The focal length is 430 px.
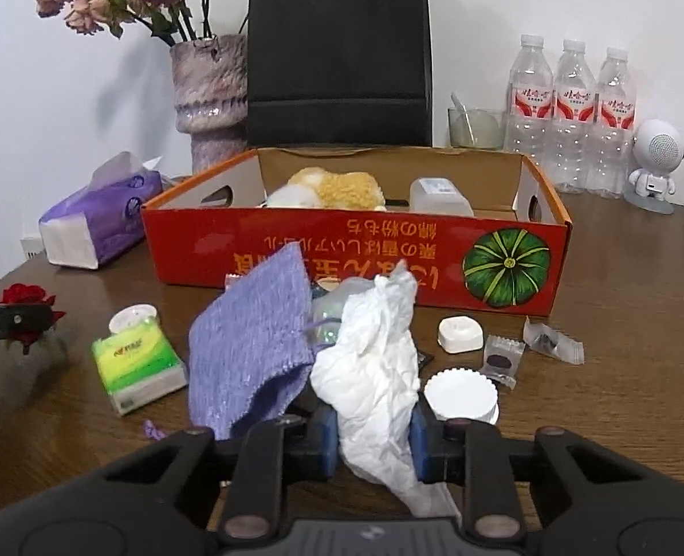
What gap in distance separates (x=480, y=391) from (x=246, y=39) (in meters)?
0.617

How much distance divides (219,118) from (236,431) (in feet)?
1.796

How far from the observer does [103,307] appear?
0.335 meters

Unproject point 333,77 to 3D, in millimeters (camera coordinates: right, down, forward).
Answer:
(-15, -267, 524)

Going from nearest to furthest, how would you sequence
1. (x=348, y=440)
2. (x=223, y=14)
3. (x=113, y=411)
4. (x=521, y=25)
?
1. (x=348, y=440)
2. (x=113, y=411)
3. (x=521, y=25)
4. (x=223, y=14)

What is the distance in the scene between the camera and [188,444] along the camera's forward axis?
3.19 inches

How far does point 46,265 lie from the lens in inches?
17.31

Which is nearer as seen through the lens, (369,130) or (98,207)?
(98,207)

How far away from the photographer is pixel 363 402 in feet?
0.384

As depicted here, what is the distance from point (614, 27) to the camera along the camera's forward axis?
452 mm

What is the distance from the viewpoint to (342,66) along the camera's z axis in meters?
0.514

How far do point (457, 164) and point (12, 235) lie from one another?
1395 mm

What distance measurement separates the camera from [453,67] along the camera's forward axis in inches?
22.37

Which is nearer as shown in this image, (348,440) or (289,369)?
(348,440)

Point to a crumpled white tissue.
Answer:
(372, 352)

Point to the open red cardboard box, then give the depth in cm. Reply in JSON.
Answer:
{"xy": [355, 255], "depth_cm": 29.4}

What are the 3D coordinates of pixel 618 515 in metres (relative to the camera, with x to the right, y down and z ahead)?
(0.042, 0.036, 0.048)

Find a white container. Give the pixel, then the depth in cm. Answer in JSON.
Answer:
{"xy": [438, 195], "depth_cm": 31.2}

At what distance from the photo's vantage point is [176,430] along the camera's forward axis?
207mm

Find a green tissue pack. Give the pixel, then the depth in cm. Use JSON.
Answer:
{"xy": [137, 364], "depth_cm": 22.8}

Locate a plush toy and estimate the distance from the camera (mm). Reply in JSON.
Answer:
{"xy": [332, 189], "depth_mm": 412}

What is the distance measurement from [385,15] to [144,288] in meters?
0.424

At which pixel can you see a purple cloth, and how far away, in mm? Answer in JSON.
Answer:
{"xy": [252, 347], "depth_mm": 200}
